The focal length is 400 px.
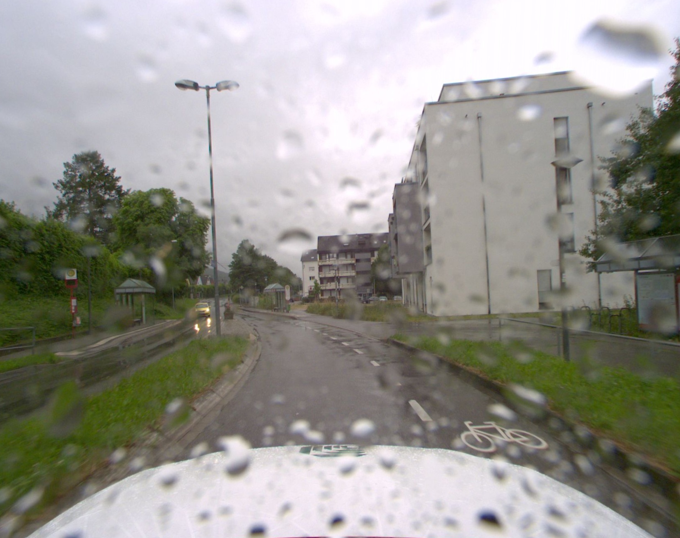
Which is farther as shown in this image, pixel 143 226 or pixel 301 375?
pixel 143 226

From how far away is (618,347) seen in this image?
35.9 feet

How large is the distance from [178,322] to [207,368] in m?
29.4

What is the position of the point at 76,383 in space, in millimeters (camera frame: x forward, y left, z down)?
(4224, 2899, 1242)

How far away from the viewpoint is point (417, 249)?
3102 centimetres

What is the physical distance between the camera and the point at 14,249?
17.7 meters

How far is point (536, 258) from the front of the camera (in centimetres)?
2510

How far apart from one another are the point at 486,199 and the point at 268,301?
3425 centimetres

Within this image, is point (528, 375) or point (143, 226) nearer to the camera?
point (528, 375)

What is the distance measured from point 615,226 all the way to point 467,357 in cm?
888

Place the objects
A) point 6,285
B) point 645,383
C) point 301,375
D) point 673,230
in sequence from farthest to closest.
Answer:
point 6,285, point 673,230, point 301,375, point 645,383

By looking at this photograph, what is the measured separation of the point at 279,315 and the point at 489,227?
20.0m

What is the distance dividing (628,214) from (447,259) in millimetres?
12704

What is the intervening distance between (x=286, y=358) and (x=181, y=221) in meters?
46.6

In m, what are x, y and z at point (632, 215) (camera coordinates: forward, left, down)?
(13.11, -9.18, -1.63)

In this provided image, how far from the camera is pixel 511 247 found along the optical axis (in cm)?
2523

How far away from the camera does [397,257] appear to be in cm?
3503

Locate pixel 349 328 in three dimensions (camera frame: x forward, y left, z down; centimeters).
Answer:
(1931, -38, 285)

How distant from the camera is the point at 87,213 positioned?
58.3 metres

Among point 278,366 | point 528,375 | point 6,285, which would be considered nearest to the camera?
point 528,375

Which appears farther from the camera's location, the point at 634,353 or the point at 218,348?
the point at 634,353

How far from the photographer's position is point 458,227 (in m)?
25.6

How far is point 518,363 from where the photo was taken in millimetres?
6992
